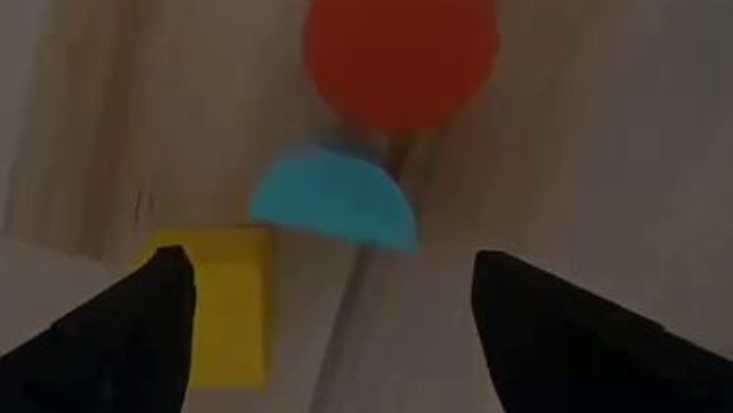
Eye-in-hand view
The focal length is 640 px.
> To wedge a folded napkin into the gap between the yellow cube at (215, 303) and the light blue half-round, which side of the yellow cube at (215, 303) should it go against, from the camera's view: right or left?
right
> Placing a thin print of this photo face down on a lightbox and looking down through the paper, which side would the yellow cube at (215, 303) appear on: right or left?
right
